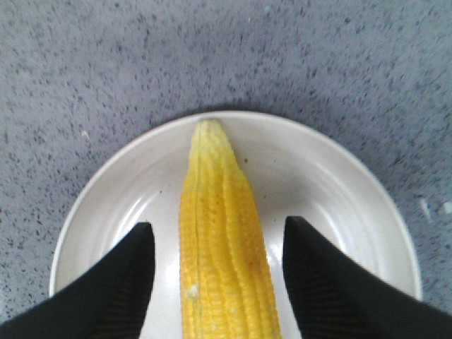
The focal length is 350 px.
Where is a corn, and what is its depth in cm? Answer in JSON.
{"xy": [227, 287], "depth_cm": 15.3}
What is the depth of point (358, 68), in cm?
22.1
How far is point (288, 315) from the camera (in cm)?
21.7
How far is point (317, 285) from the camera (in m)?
0.089
